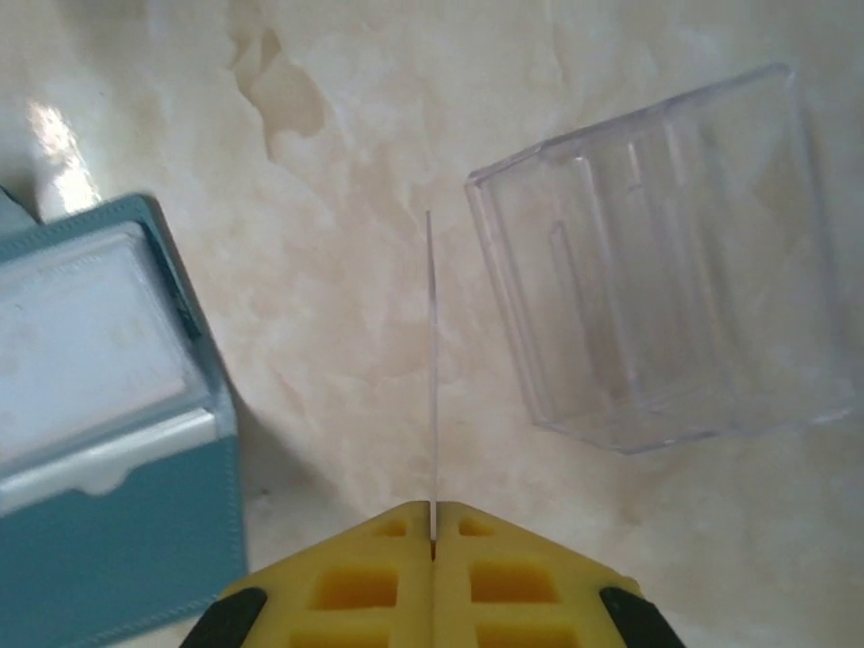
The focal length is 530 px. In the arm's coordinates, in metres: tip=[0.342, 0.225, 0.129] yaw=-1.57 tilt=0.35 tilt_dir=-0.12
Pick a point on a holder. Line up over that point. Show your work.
Holder: pixel (108, 405)
Where the gripper would land: (420, 388)
Gap right in the image ≈ -0.115 m
Gap up in the image ≈ -0.002 m
Image right, in the arm's axes = (cos(yaw), sin(yaw)) = (cos(-1.57), sin(-1.57)) = (0.001, -1.000)
Image up, in the arm's axes = (-sin(yaw), cos(yaw)) = (1.000, 0.001)
Move = gap right × image right + gap up × image up = -0.115 × (0.001, -1.000) + (-0.002) × (1.000, 0.001) = (-0.002, 0.115) m
New position = tip + move = (0.342, 0.225) + (-0.002, 0.115) = (0.340, 0.340) m
Length of the move = √((-0.002)² + 0.115²) = 0.115 m
Lined up before moving (within 0.02 m)? 0.115 ≥ 0.02, so no
